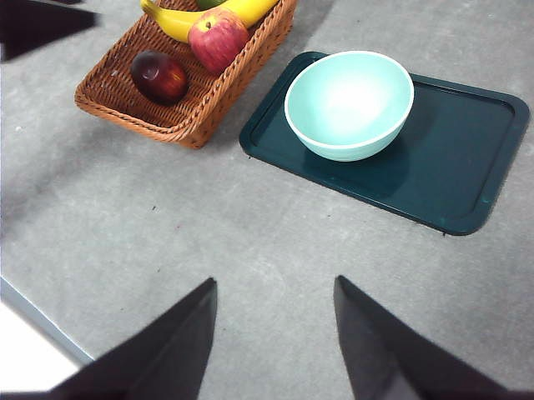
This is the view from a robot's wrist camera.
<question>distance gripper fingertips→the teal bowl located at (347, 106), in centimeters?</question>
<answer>Around 32.6 cm, I'd say.</answer>
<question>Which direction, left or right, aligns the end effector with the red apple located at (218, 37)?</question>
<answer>The answer is left.</answer>
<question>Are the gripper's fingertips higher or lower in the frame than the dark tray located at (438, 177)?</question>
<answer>In the frame, the gripper's fingertips appear lower than the dark tray located at (438, 177).</answer>
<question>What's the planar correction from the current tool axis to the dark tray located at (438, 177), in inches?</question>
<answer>Move 6.1 in to the right and 1.5 in down.</answer>
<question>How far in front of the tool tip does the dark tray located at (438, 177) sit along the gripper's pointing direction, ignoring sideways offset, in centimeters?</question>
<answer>Still 23.7 cm.</answer>
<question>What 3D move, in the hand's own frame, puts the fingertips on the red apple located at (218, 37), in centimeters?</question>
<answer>Using the gripper's own axes, the move from the fingertips to the red apple located at (218, 37) is 6.3 cm to the left, 8.9 cm up and 36.5 cm forward.</answer>
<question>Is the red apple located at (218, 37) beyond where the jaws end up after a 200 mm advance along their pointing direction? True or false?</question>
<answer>True</answer>
